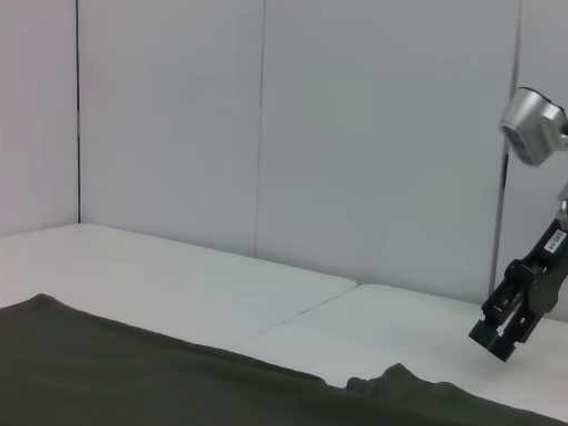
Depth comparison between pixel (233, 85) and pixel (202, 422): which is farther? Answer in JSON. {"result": "pixel (233, 85)"}
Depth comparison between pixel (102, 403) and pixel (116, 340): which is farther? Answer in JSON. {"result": "pixel (116, 340)"}
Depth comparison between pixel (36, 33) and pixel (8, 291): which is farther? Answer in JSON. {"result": "pixel (36, 33)"}
